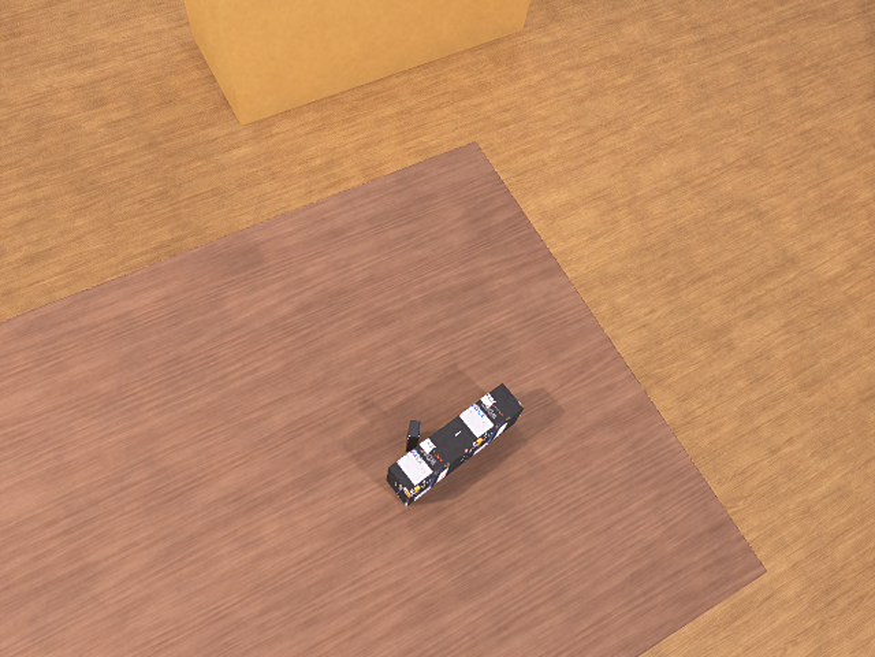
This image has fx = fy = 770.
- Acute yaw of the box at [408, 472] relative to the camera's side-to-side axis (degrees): 39 degrees
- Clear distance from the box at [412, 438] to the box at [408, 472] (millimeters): 5 mm
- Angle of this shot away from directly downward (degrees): 26 degrees
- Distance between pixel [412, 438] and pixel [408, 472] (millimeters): 35 mm
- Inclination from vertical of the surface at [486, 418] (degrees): 90 degrees
